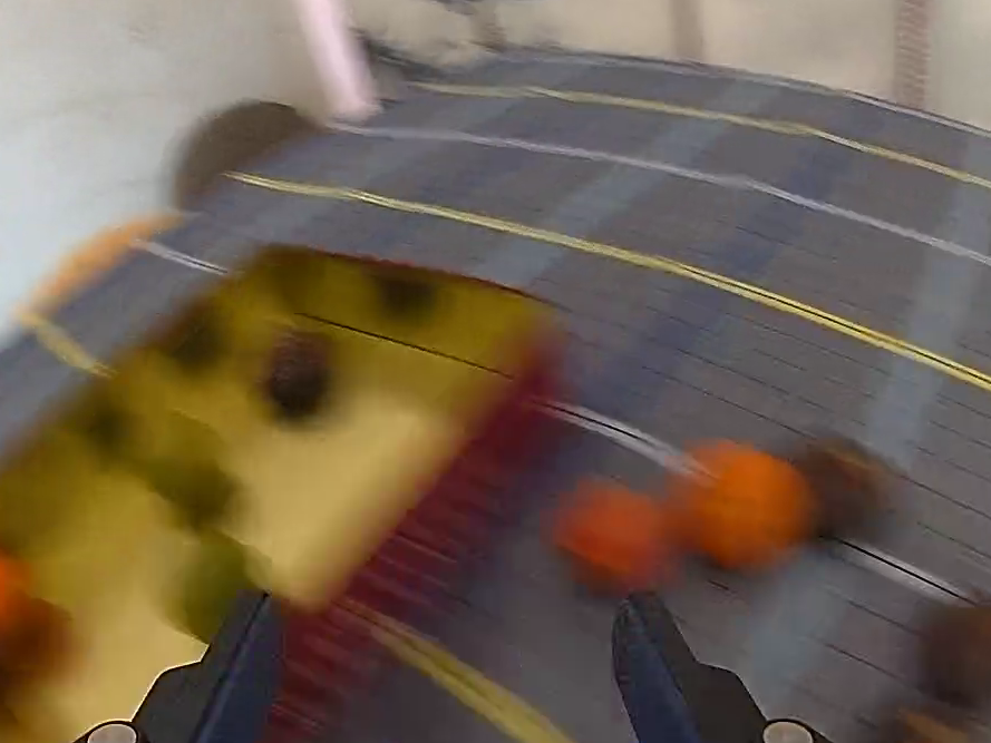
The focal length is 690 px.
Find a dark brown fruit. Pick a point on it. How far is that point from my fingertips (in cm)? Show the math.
Where the fingertips would meet: pixel (451, 619), depth ~ 12.9 cm
Dark brown fruit: pixel (298, 378), depth ~ 29.7 cm
Ahead = object depth - fingertip depth = 29.7 - 12.9 = 16.8 cm
Right of the fingertips ~ -6.6 cm
Down from the fingertips ~ -5.9 cm
Total distance = sqrt(ahead**2 + right**2 + down**2) = sqrt(16.8**2 + (-6.6)**2 + (-5.9)**2) = 19.0 cm
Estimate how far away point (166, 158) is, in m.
1.532
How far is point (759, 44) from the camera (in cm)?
85.2
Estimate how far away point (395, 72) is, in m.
1.599
